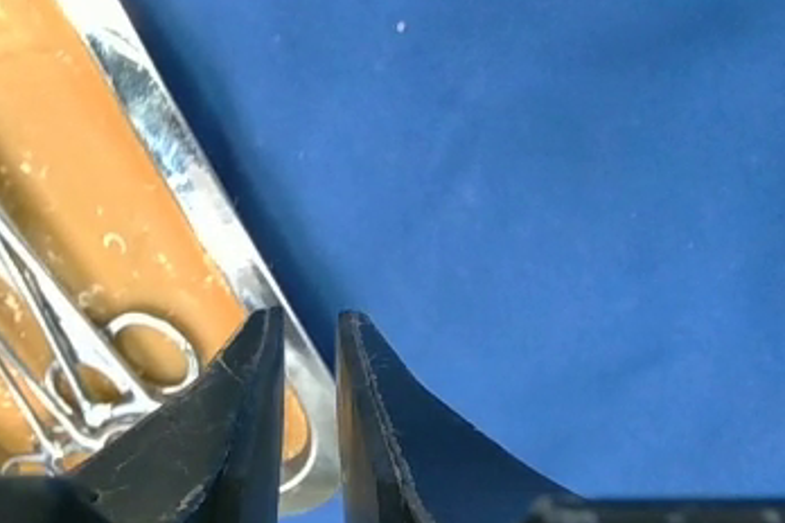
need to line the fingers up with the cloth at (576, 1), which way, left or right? Right
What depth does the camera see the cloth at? ~19.8 cm
